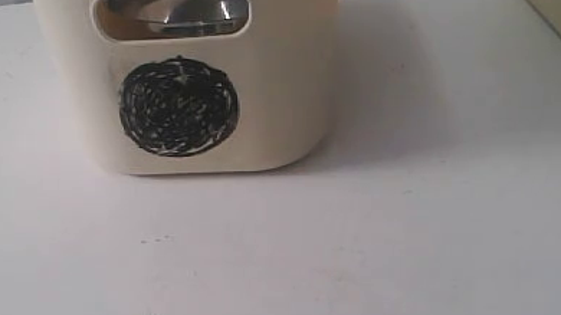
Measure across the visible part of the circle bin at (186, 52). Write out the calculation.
True size ≈ 15.3 cm
Edge pixels: (56, 49), (334, 49)
Apparent size = 334 - 56 = 278 px
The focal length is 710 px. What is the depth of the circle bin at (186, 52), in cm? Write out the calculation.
Depth = focal length × true size / apparent size = 710 × 15.3 / 278 = 39.1 cm
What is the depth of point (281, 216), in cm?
39.1
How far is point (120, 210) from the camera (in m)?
0.413
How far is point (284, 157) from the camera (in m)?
0.417
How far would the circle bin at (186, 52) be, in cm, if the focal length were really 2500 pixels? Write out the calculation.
Depth = focal length × true size / apparent size = 2500 × 15.3 / 278 = 137.6 cm
